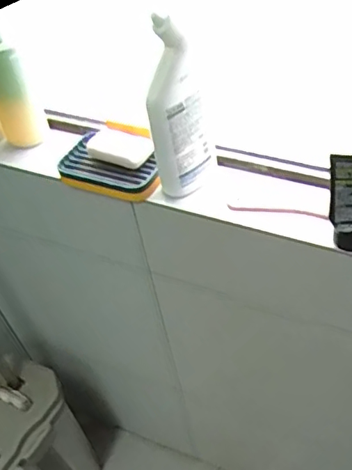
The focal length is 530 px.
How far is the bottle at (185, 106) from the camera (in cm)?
67.7
